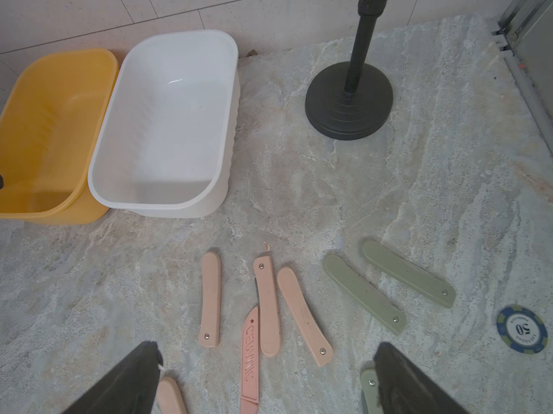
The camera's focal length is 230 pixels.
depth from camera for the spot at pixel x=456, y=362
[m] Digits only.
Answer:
0.232
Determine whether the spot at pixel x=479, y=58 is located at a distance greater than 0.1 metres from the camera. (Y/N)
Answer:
Y
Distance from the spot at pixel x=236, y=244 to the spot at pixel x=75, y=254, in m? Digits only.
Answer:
0.231
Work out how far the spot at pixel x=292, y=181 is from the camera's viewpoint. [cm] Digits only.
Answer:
31.4
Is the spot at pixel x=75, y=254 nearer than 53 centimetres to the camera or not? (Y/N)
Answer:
Y
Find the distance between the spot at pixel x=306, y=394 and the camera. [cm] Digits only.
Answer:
23.2
